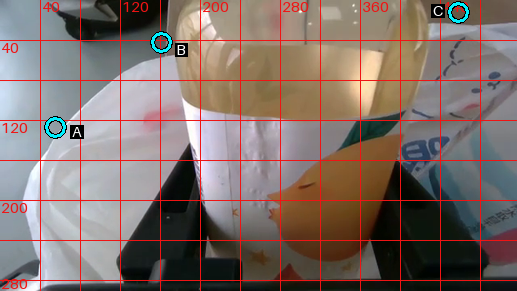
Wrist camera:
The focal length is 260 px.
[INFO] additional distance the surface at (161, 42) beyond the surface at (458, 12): 1005 mm
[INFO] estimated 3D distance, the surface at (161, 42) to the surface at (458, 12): 1270 mm
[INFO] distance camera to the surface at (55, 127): 998 mm
